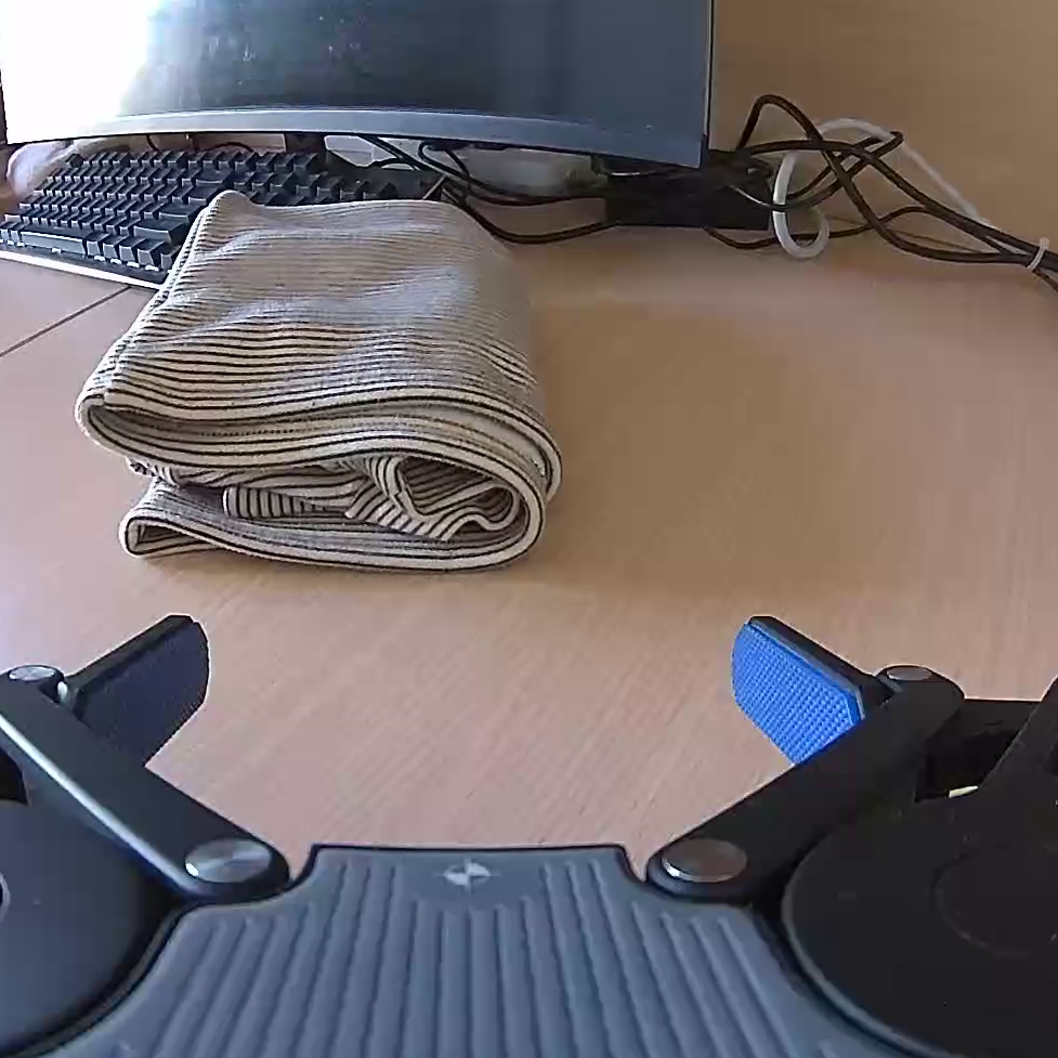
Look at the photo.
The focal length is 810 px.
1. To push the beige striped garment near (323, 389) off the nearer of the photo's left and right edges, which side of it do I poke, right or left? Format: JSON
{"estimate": "right"}
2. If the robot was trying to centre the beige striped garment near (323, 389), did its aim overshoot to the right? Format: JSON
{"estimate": "yes"}
